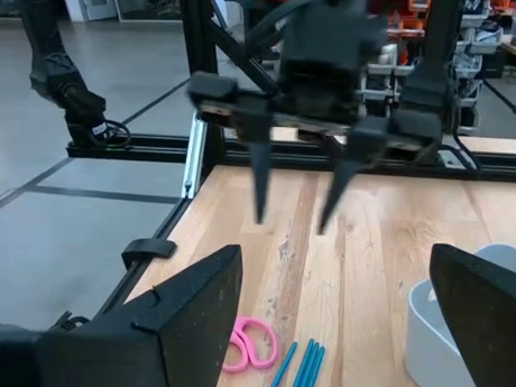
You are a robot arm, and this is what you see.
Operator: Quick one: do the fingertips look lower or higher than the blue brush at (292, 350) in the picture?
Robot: higher
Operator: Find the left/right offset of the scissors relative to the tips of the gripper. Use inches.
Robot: left by 2 in
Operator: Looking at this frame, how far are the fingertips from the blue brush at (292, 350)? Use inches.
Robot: 10 in
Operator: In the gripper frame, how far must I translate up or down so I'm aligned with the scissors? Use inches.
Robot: down by 8 in
